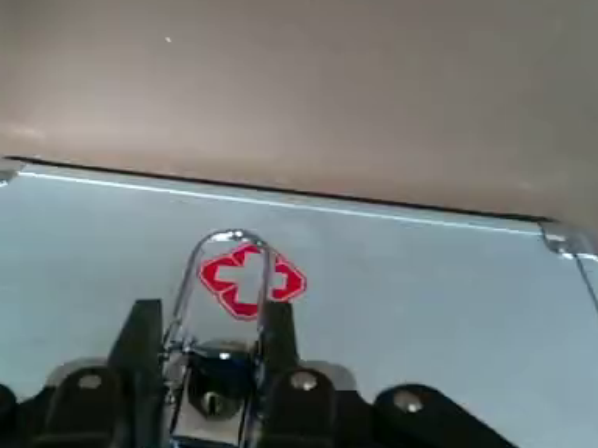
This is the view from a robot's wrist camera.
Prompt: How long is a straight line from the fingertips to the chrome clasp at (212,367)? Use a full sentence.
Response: The gap between the jaw tips and the chrome clasp at (212,367) is about 1.2cm.

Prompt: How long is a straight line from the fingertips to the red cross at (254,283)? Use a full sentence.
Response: The gap between the jaw tips and the red cross at (254,283) is about 3.8cm.

